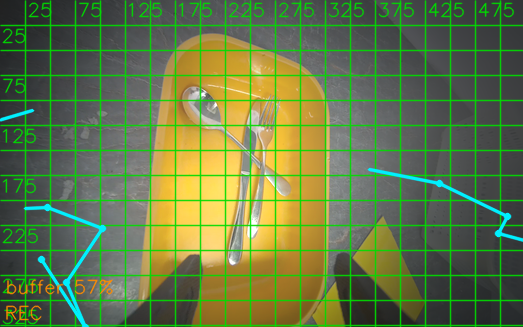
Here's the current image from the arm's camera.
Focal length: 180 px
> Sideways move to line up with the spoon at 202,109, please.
2.5 inches to the left
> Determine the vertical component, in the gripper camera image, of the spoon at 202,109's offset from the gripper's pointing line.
1.8 inches up
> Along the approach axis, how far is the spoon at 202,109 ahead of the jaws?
5.3 inches
